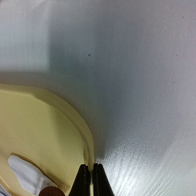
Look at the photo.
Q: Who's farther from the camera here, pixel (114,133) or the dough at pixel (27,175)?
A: That would be the dough at pixel (27,175).
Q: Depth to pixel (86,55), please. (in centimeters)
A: Close to 6.6 centimeters.
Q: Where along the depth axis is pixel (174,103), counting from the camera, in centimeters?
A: It's 6.5 centimeters away.
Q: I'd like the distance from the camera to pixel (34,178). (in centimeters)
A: It's roughly 13.5 centimeters from the lens.
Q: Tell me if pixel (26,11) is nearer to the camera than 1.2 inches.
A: no
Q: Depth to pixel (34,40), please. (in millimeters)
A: Its depth is about 70 millimeters.
